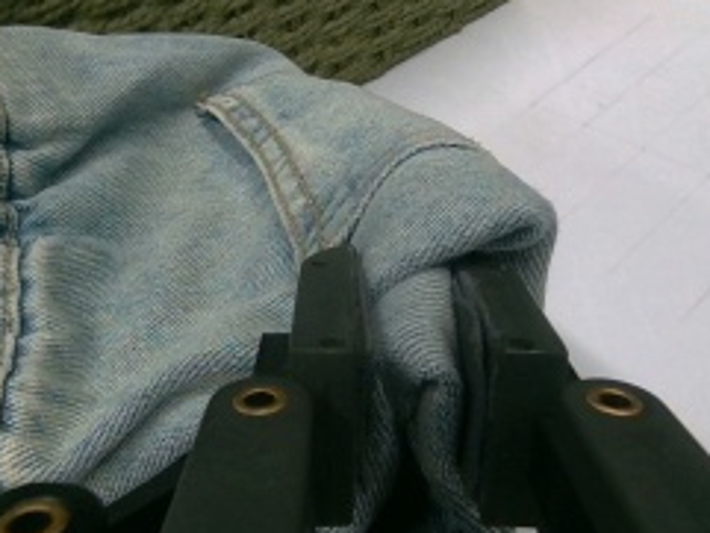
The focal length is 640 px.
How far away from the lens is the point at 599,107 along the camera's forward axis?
306mm

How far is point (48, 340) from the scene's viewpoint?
11.6cm

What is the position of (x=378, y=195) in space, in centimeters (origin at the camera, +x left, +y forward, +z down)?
(-0.5, 12.6, -1.4)

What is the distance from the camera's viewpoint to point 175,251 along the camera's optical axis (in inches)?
5.82

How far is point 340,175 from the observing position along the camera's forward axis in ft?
0.454

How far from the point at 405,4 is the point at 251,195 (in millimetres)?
224

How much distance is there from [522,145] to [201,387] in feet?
0.728

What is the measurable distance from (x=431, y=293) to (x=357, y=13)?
10.23 inches

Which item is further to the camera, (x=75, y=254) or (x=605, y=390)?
(x=75, y=254)

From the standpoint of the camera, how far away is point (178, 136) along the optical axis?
0.549ft

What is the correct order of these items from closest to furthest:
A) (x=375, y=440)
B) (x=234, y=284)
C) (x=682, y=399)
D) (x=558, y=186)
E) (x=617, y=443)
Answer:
(x=617, y=443) < (x=375, y=440) < (x=234, y=284) < (x=682, y=399) < (x=558, y=186)

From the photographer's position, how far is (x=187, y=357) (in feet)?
0.380

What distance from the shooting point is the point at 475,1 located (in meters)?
0.371

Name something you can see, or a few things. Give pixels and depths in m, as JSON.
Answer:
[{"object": "garment", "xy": [92, 295], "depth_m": 0.133}]

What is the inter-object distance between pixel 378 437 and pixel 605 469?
39 mm

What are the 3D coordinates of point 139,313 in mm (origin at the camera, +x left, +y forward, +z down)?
(44, 131, 10)

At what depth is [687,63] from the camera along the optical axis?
31.9 centimetres

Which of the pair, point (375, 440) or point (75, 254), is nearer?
point (375, 440)
